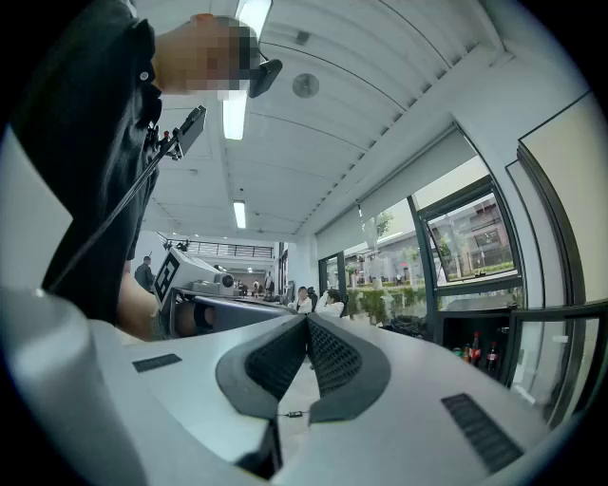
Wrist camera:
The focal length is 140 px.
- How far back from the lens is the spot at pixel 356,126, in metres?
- 1.301 m
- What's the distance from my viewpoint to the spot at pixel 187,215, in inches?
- 111.5 in
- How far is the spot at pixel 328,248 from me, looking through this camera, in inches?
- 120.2 in
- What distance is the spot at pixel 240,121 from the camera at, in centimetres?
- 89.9 cm
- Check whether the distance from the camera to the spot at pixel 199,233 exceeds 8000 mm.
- No
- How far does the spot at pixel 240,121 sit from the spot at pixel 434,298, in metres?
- 2.368 m
